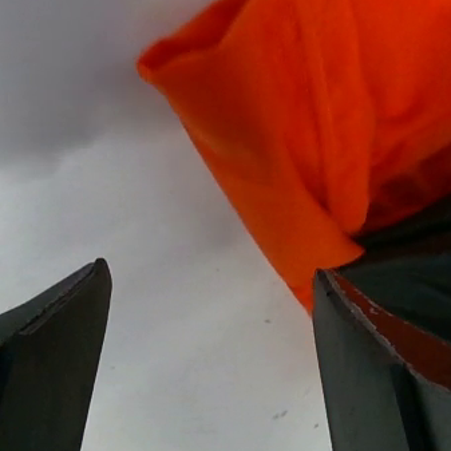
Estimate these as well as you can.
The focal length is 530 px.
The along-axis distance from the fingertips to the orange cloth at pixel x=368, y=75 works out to 3.8 in.
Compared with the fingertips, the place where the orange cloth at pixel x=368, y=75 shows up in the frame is higher.
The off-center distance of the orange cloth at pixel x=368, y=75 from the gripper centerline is 2.4 in right.
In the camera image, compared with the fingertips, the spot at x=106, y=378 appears lower.
